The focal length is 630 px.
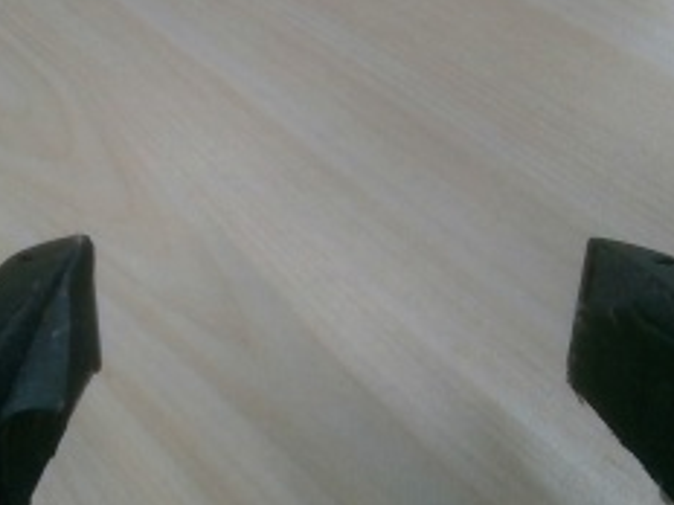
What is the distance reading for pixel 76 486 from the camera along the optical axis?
0.426 feet

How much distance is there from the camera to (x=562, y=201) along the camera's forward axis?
159mm

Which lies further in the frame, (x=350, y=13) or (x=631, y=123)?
(x=350, y=13)

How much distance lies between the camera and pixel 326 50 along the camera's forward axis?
184 mm

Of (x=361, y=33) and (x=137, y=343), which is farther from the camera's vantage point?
(x=361, y=33)

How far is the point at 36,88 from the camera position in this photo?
181 mm

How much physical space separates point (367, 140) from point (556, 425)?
0.082 meters

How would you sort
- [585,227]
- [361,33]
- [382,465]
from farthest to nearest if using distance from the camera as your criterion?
1. [361,33]
2. [585,227]
3. [382,465]

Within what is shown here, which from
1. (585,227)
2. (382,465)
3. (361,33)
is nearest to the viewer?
(382,465)

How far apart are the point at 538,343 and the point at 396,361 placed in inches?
1.22

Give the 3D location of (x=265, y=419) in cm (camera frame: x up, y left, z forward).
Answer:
(-3.6, 1.5, 13.6)

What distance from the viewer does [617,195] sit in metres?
0.159

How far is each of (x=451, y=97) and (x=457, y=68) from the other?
0.035 ft

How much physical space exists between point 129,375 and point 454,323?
0.074 metres

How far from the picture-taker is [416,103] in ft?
0.570

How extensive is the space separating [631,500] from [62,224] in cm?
14.2

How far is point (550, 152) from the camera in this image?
0.543 feet

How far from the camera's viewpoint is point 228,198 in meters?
0.161

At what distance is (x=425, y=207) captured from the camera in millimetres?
159

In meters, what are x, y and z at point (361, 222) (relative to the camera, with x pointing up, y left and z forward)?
(0.008, -0.006, 0.157)

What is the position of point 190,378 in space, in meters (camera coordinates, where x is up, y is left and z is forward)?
(-0.028, 0.033, 0.140)

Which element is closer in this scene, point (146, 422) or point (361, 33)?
point (146, 422)

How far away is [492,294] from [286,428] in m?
0.055
